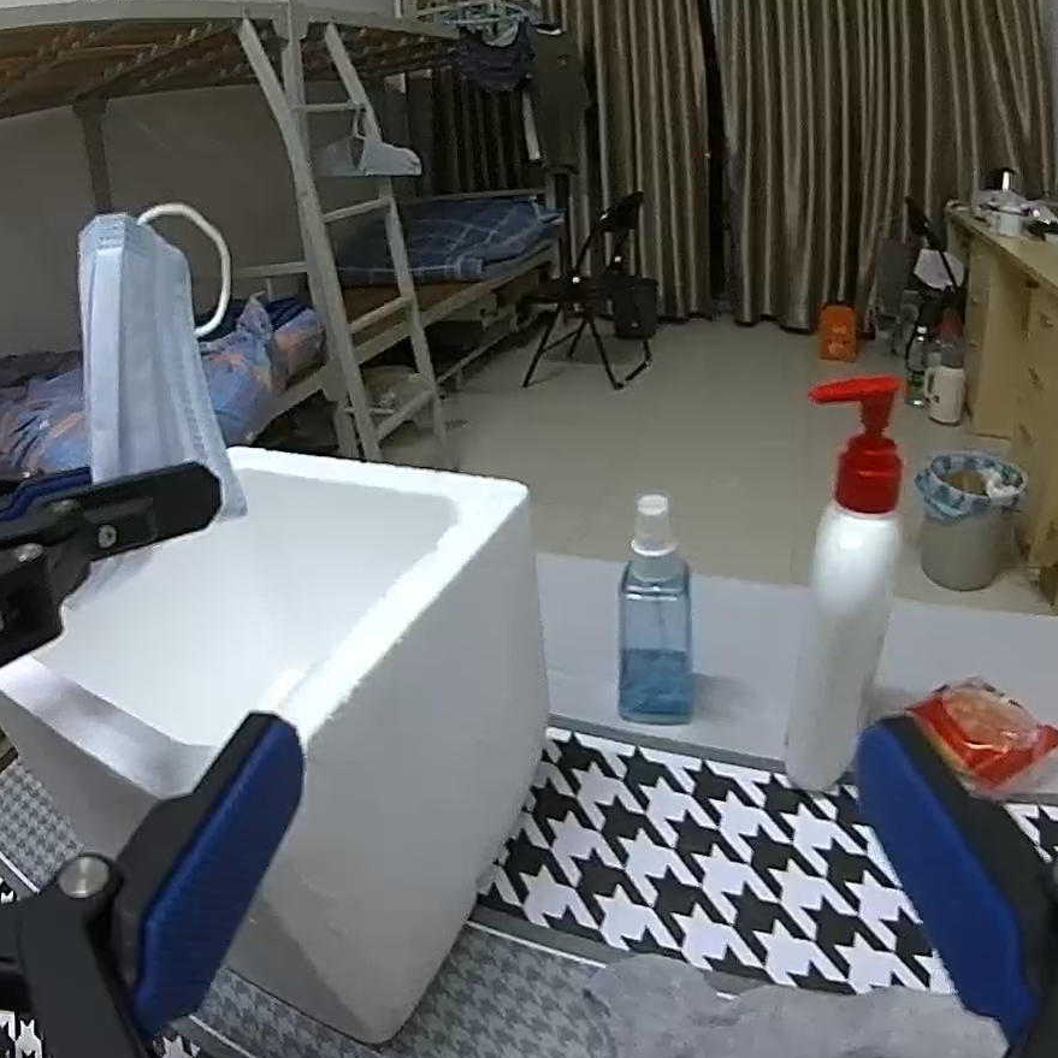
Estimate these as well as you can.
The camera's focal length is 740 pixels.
**If the image were rotated by four quarter turns, would the grey sock at (770, 1046) sit on the left or right?
A) right
B) left**
A

**If this photo were printed on thin paper and held up to a light, would the mask at (139, 348) look to the right or left of the grey sock at (770, 1046) when seen from the front?
A) right
B) left**
B

**Copying the photo's arrangement of the mask at (139, 348) and the white pump bottle at (855, 613) onto a shelf, which side would the mask at (139, 348) occupy, left or right?
A) left
B) right**
A

**If the items were listed from top to bottom as they appear in the image, would the mask at (139, 348) come after the white pump bottle at (855, 613)?
A) yes
B) no**
B

**If you stood behind the lens, would the white pump bottle at (855, 613) be on your right compared to the blue spray bottle at (656, 625)?
A) no
B) yes**
B

**Which side of the blue spray bottle at (656, 625), left or right from the camera's view, can a gripper come in from sideways with no risk of bumping the red packet at (987, 727)?
A) left
B) right**
A

